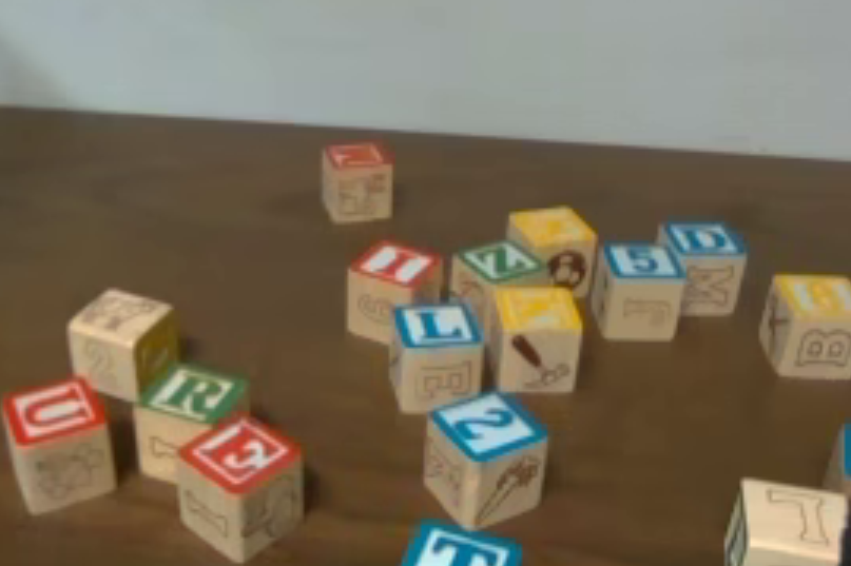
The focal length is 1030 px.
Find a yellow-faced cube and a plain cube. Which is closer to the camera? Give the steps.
Yellow-faced cube: at (814, 311), depth ≈ 39.5 cm
Plain cube: at (786, 523), depth ≈ 29.8 cm
Depths: 29.8 < 39.5
Closer to the camera: plain cube
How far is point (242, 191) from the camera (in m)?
0.555
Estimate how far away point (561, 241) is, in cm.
44.5
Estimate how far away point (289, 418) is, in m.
0.389
